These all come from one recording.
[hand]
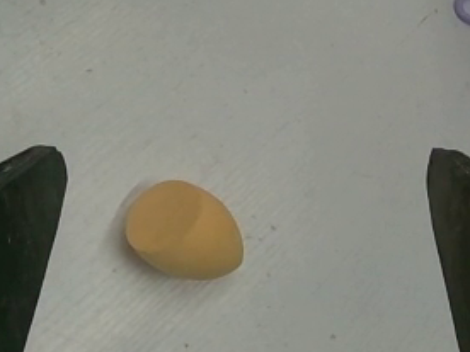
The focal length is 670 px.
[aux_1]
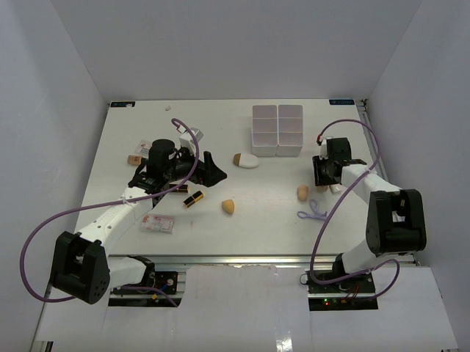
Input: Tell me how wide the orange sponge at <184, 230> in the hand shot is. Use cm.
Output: 5.1 centimetres
